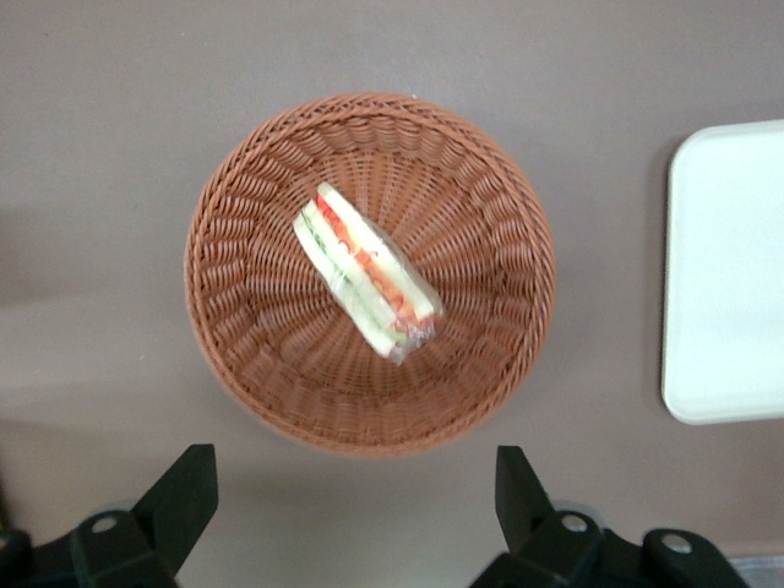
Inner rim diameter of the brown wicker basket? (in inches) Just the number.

10.7

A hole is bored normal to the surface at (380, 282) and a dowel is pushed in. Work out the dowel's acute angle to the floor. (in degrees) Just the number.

47

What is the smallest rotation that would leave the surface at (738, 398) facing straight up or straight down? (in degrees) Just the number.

5

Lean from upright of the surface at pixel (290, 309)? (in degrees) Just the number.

83

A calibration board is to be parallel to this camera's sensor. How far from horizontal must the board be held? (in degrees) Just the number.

12

